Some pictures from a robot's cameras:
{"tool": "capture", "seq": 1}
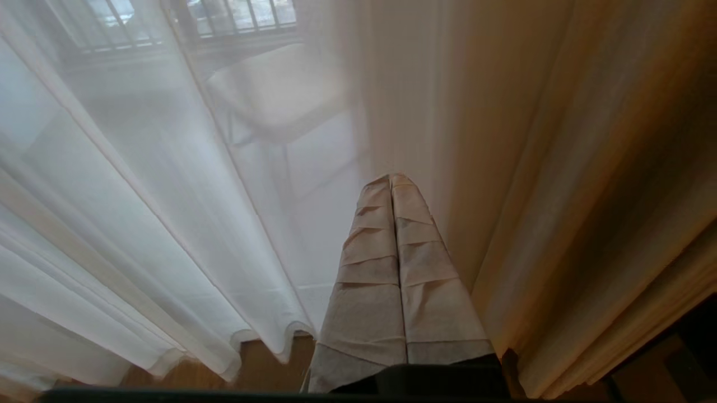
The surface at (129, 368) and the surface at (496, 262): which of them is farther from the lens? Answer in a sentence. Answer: In this photo, of the surface at (129, 368) and the surface at (496, 262), the more distant one is the surface at (129, 368).
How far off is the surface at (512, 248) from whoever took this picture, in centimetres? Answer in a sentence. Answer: The surface at (512, 248) lies at roughly 65.6 centimeters from the camera.
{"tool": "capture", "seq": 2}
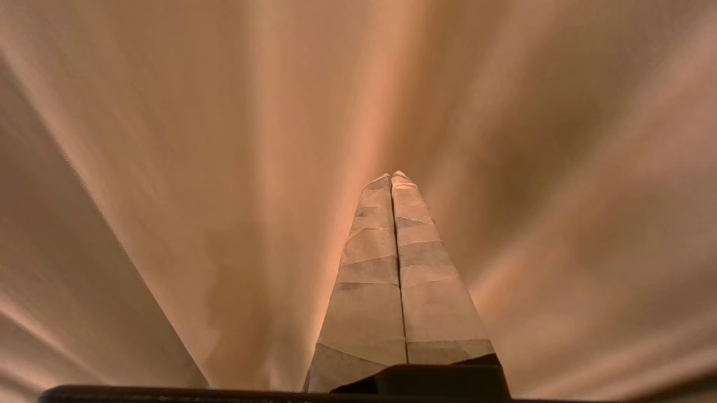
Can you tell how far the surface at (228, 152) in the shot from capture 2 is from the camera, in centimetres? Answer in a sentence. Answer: Along the camera's viewing axis, the surface at (228, 152) in the shot from capture 2 is 44.8 centimeters out.
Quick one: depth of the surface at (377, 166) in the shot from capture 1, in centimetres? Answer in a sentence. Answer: Relative to the camera, the surface at (377, 166) in the shot from capture 1 sits at a depth of 59.1 centimeters.
